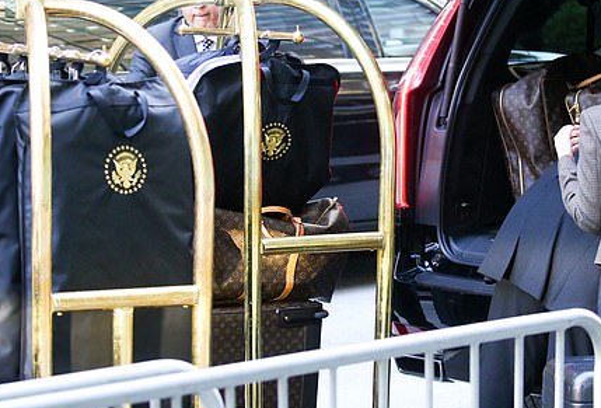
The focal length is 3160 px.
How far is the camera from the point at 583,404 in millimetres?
8015

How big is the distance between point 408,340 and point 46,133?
4.23 ft

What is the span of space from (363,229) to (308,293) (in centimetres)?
765

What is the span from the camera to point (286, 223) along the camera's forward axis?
908 centimetres

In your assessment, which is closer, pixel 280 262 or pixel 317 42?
pixel 280 262

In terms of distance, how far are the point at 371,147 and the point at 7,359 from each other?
927 centimetres

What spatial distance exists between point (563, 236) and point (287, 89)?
958 millimetres

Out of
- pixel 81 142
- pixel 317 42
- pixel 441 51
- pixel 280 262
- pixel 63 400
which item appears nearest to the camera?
pixel 63 400

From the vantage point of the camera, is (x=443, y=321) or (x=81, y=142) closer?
(x=81, y=142)

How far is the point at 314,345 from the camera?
9.33 meters

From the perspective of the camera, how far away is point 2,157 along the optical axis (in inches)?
307

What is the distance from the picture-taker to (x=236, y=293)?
9068 mm

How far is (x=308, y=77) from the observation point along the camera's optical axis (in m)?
9.15

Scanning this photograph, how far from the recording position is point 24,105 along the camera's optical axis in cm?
773

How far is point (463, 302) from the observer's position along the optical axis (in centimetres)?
1046

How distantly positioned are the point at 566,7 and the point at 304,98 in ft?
8.91

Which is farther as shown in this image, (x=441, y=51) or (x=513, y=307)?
(x=441, y=51)

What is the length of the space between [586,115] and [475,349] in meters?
2.22

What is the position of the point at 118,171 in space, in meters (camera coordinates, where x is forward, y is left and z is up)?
(7.75, 0.45, 0.08)

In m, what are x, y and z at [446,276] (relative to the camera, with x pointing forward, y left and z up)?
(10.65, -0.49, -0.25)

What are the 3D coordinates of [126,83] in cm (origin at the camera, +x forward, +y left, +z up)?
(807, 44, 31)

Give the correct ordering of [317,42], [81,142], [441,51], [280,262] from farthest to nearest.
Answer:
[317,42]
[441,51]
[280,262]
[81,142]

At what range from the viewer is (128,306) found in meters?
7.78
